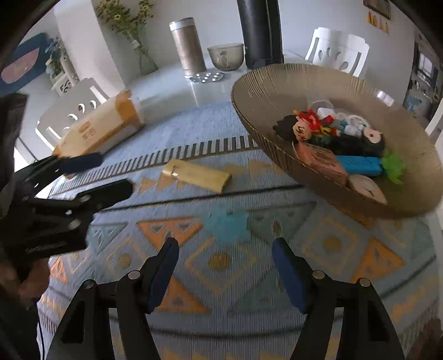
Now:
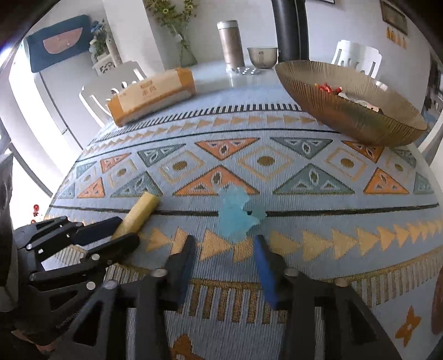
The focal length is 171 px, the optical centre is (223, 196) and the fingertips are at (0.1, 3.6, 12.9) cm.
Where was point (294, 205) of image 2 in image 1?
[253, 328]
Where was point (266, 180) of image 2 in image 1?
[219, 293]
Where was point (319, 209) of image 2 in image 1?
[284, 328]
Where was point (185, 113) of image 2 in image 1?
[128, 163]
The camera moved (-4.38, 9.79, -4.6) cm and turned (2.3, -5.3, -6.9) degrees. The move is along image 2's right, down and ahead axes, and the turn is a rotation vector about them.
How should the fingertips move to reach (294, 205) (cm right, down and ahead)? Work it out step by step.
Match in image 1: (253, 328)
Lens distortion: too large to triangulate
Depth by eye ≈ 14.1 cm
Right of the camera ≈ 6.2 cm
Down from the camera ≈ 0.8 cm
Offset = (right, down, depth) - fingertips = (6.2, 0.8, 14.1) - (0.1, 3.6, 12.9) = (6.1, -2.8, 1.2) cm
If I closed now, would that point be between the fingertips? no
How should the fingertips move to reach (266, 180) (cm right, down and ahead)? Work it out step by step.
Match in image 1: (219, 293)
Lens distortion: too large to triangulate
Depth by eye ≈ 16.3 cm
Right of the camera = (x - centre x) × depth / focal length = (266 - 223) × 16.3 / 171 = 4.1 cm
Down from the camera = (y - centre y) × depth / focal length = (180 - 196) × 16.3 / 171 = -1.5 cm
Offset = (right, down, depth) - fingertips = (4.1, -1.5, 16.3) - (0.1, 3.6, 12.9) = (4.0, -5.1, 3.4) cm
If I closed now, would that point be between the fingertips? no
